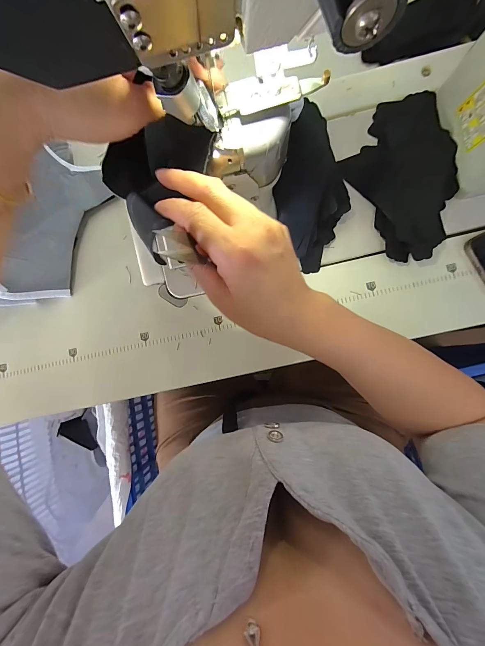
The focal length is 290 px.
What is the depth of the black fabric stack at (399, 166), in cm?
35.4
